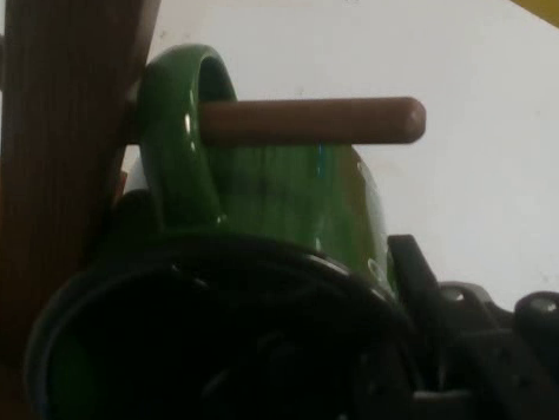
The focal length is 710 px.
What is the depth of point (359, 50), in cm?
42.0
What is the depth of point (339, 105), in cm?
14.0
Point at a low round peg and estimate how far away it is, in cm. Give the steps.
Pixel: (317, 120)
Edge pixels: (201, 122), (426, 120)
Apparent size = √((426 - 201)² + (122 - 120)²) = 225 px
Actual size ≈ 4.5 cm
Depth = focal length × actual size / apparent size = 710 × 4.5 / 225 = 14.2 cm
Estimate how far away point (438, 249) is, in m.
0.346
